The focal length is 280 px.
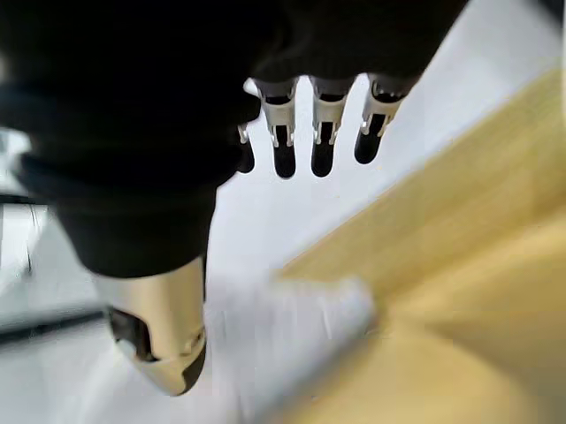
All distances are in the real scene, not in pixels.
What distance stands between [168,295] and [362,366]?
0.177 m

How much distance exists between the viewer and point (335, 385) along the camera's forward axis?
7.73 inches

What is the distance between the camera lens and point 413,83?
3.61 inches

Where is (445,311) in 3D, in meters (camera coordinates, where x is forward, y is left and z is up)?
(0.180, -0.112, -0.055)

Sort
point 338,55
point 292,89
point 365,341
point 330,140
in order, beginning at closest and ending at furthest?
point 338,55 < point 292,89 < point 330,140 < point 365,341

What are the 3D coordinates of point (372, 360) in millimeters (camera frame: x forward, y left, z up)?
(189, -69, -92)

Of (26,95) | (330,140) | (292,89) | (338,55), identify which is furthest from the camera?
(330,140)

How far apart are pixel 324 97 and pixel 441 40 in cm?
6.7

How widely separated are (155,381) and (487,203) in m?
0.216

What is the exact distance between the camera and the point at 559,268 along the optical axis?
0.485 ft

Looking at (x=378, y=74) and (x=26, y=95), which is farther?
(x=378, y=74)

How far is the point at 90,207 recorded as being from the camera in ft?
0.157

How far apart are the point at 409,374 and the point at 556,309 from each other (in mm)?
82

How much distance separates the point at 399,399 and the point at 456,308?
67 millimetres

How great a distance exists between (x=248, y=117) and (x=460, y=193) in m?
0.191

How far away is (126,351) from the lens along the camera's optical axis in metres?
0.067

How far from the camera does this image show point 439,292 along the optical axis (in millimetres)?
191

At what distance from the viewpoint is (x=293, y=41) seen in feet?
0.197

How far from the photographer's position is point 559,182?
0.164m

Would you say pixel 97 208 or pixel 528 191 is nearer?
pixel 97 208

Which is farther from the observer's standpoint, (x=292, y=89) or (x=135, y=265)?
(x=292, y=89)

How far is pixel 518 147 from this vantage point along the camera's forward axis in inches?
6.89

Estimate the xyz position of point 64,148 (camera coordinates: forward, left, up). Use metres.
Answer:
(0.043, 0.033, 0.012)
